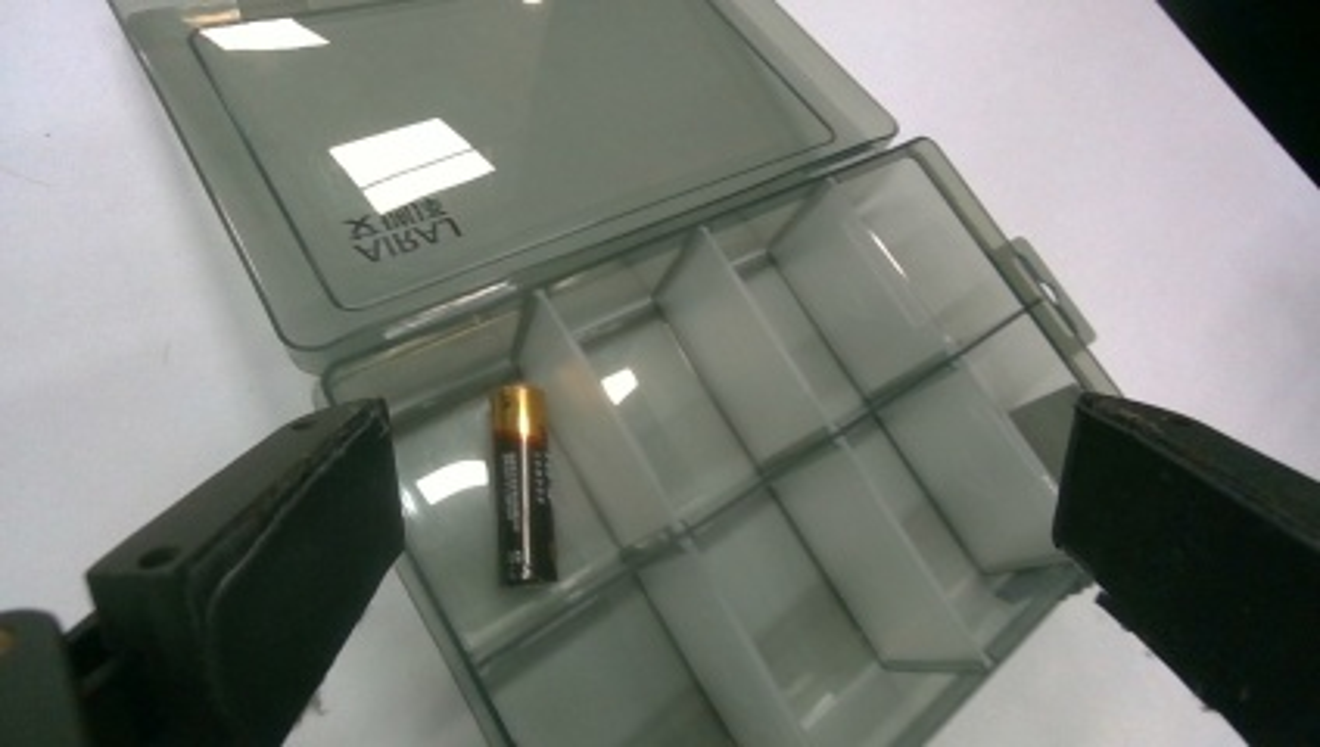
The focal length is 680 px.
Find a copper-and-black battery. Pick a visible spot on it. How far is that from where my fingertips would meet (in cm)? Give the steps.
Where the fingertips would meet: at (718, 418), depth ~ 11.4 cm
Copper-and-black battery: at (521, 455), depth ~ 16.4 cm
Ahead = object depth - fingertip depth = 16.4 - 11.4 = 5.0 cm
Right of the fingertips ~ -4.3 cm
Down from the fingertips ~ 1.3 cm
Total distance = sqrt(ahead**2 + right**2 + down**2) = sqrt(5.0**2 + (-4.3)**2 + 1.3**2) = 6.7 cm
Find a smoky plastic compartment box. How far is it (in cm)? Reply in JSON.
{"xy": [571, 194], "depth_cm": 21.3}
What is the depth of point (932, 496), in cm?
21.5
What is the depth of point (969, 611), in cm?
20.5
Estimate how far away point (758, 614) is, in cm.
18.3
